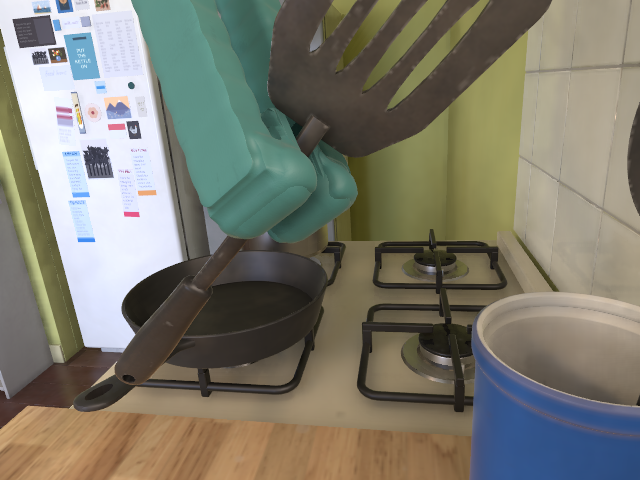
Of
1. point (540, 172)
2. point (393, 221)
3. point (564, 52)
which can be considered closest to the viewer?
point (564, 52)

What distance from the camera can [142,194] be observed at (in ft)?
6.315

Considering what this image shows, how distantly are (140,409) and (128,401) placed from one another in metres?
0.025

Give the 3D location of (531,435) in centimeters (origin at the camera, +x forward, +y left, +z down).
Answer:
(23.4, -10.9, 10.1)

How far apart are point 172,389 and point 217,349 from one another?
10.8 cm

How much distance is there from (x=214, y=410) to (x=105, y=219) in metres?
1.733

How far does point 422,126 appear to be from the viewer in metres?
0.190

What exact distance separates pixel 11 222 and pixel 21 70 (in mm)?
656

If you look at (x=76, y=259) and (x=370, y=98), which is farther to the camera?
(x=76, y=259)

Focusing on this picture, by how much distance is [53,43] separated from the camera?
1776 millimetres

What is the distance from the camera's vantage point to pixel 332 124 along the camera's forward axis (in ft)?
0.640

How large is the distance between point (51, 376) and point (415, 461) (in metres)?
2.272

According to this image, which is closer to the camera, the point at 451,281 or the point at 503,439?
the point at 503,439

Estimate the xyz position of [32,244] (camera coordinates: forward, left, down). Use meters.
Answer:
(2.070, 1.309, 0.020)

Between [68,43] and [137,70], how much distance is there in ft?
0.964

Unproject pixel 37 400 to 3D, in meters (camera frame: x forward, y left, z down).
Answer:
(1.985, 1.233, 0.701)

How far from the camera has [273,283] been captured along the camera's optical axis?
69.5 centimetres

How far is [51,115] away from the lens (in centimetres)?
187.8

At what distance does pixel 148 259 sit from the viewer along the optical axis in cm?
202.6

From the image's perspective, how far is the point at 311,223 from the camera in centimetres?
20.4

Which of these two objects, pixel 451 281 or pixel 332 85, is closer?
pixel 332 85

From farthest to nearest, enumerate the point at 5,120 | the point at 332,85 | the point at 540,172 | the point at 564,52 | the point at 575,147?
the point at 5,120 > the point at 540,172 > the point at 564,52 > the point at 575,147 > the point at 332,85

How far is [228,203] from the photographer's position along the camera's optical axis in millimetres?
179
